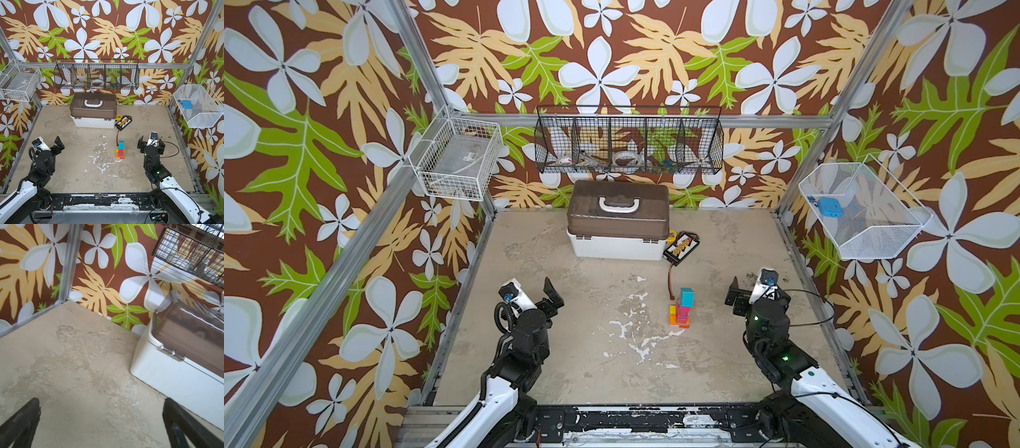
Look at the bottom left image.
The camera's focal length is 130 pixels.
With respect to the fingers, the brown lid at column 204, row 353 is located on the right.
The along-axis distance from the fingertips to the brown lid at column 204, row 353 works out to 15.4 cm.
